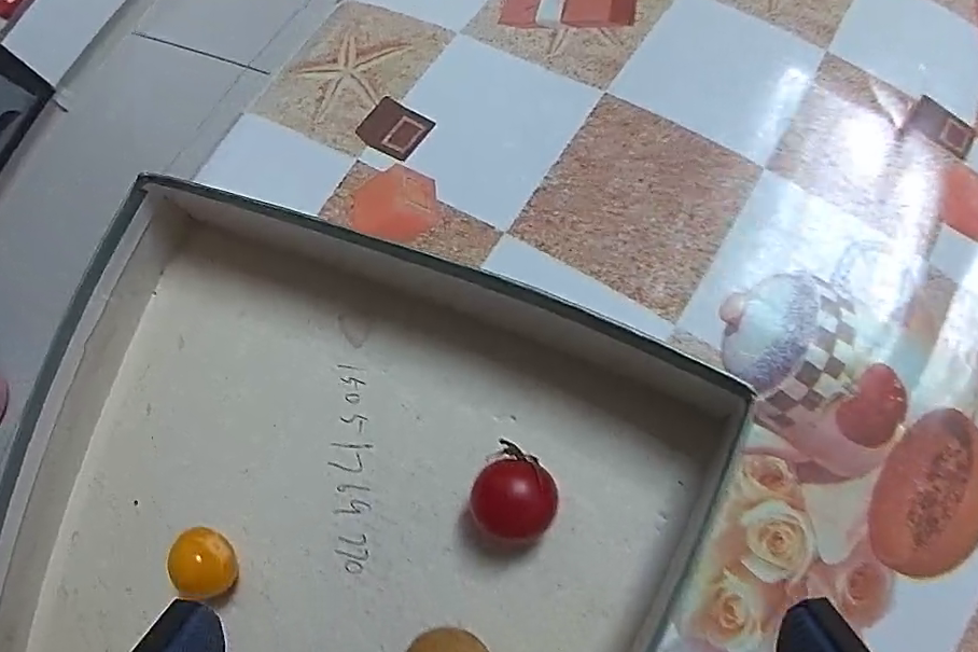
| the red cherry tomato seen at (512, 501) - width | 2.3 centimetres |
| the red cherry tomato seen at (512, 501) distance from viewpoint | 16.8 centimetres |
